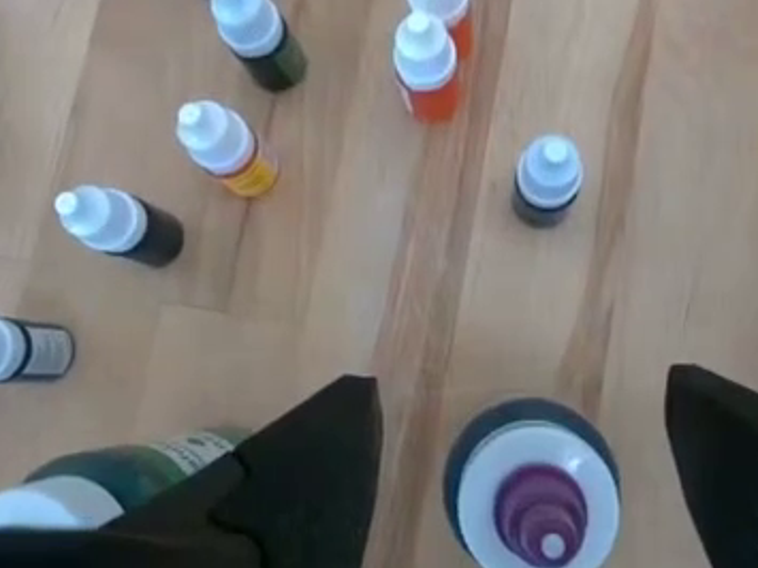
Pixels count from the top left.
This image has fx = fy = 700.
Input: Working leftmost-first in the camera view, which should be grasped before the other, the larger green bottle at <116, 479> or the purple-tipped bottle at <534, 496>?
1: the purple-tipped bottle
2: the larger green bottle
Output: 2
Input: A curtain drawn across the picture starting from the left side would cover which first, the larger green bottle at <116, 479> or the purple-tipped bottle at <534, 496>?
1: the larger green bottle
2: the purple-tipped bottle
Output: 1
